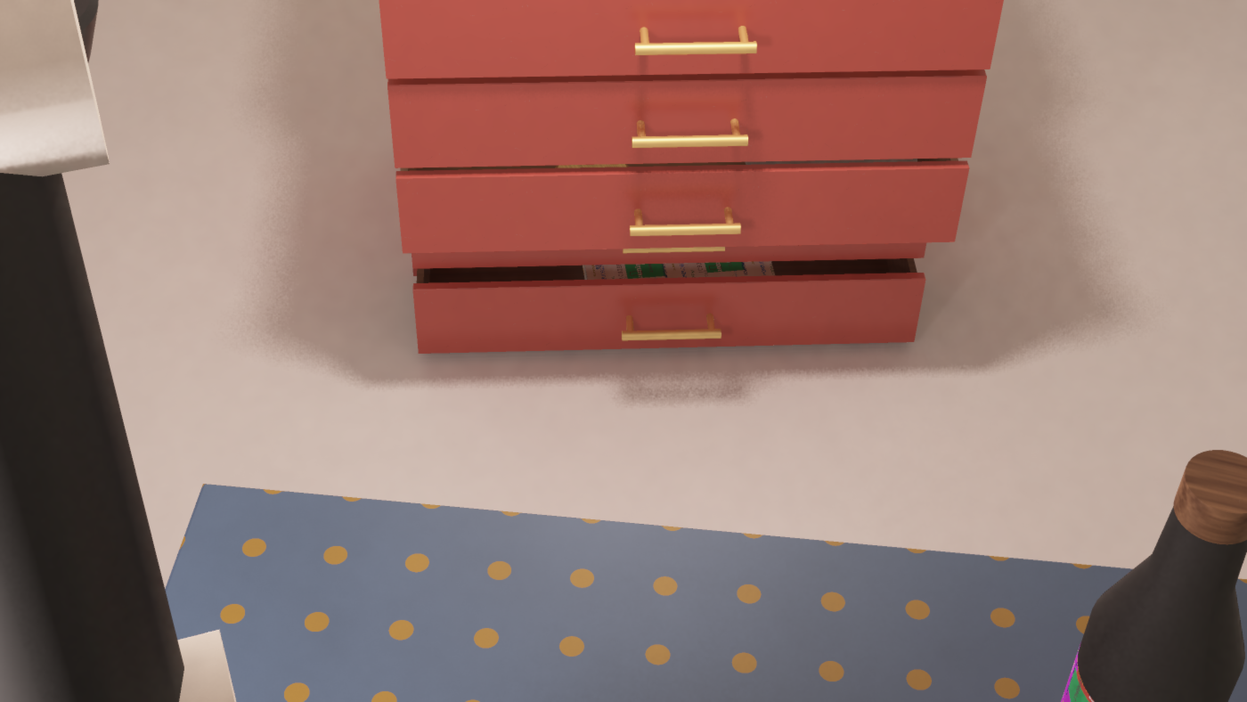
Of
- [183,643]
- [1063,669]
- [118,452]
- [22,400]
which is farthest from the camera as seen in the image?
[1063,669]

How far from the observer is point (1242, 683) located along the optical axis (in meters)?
0.844

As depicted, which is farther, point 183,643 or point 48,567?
point 183,643

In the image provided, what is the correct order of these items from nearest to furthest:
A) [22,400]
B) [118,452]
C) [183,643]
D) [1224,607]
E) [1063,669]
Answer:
[22,400], [118,452], [183,643], [1224,607], [1063,669]

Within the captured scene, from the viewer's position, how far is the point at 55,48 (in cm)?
44.0

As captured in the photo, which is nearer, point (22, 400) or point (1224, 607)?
point (22, 400)

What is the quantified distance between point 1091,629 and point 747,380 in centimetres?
136.7

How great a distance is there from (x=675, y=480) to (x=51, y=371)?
57.99 inches

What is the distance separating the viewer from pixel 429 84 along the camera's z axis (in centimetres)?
170.7

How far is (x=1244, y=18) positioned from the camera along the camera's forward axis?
261.1cm

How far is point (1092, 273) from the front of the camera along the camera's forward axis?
2.203 m

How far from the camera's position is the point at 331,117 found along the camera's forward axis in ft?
7.877

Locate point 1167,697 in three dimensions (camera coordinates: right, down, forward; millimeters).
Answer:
(206, 132, 671)

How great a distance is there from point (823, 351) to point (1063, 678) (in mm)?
1260

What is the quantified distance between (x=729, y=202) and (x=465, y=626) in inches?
40.41

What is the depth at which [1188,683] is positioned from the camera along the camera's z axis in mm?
668

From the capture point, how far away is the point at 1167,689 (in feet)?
2.197

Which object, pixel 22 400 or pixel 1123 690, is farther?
pixel 1123 690

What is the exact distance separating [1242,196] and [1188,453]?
48.7 centimetres

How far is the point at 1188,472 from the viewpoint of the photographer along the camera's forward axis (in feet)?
2.066

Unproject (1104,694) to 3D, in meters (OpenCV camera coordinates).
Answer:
(0.188, 0.134, 0.690)

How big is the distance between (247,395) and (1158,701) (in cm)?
149.7

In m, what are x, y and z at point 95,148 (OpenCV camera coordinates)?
(-0.139, -0.053, 0.465)
